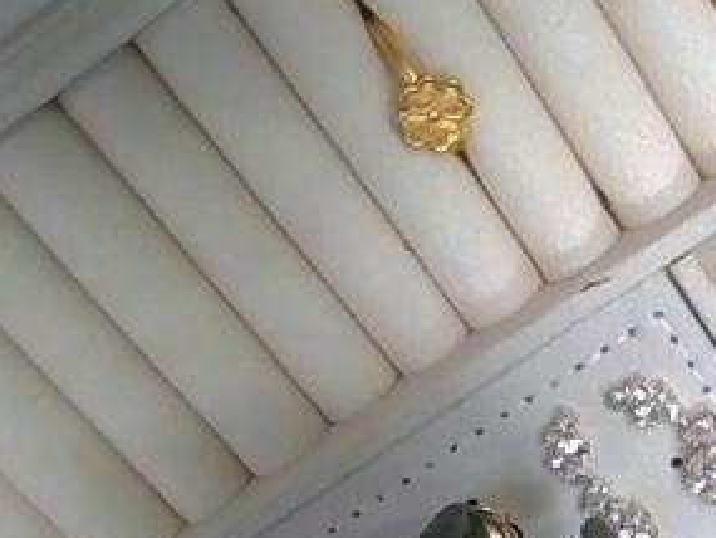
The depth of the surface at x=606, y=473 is 154 mm.
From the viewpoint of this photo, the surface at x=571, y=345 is 151 mm away.
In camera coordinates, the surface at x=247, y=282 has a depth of 158 mm.
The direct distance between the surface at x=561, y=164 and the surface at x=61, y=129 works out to 67 mm.
